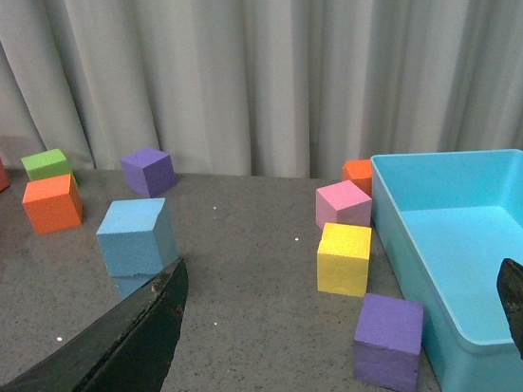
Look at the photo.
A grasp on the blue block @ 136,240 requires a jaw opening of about 7.7 cm.
